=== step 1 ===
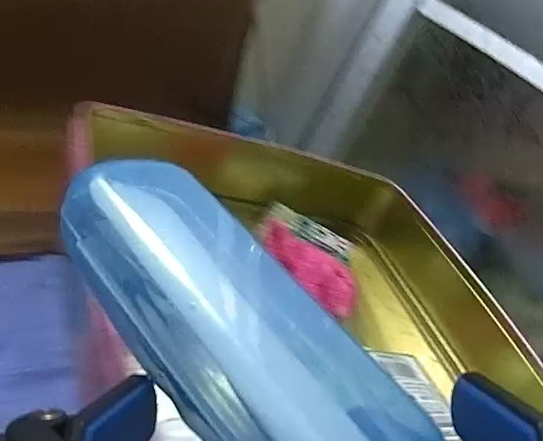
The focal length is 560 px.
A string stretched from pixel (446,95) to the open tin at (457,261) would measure 236 millimeters.
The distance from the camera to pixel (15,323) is 287 millimeters.
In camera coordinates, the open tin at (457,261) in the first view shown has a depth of 460 millimeters.
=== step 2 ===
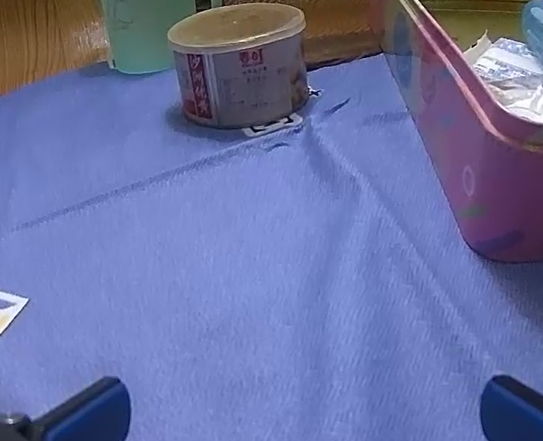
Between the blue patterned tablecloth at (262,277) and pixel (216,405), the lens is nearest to pixel (216,405).
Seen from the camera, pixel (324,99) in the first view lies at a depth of 716 millimeters.
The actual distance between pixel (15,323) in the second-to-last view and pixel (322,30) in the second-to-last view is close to 517 millimeters.
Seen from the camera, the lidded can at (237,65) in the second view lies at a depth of 318 millimeters.
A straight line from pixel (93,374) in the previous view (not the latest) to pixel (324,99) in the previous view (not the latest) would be 553 millimeters long.
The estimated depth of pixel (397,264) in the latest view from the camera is 230 millimeters.
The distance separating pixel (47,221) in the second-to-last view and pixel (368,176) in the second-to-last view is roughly 295 millimeters.
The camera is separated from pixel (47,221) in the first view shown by 373 millimeters.
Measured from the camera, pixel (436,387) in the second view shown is 186 millimeters away.
